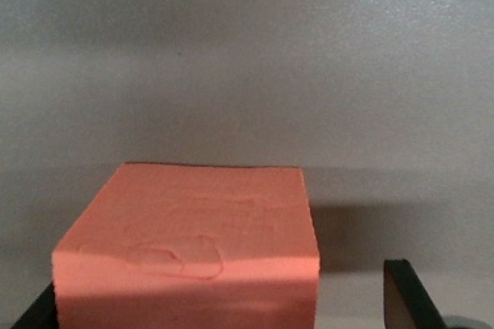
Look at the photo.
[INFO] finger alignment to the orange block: 10 millimeters to the left, then 24 millimeters up.
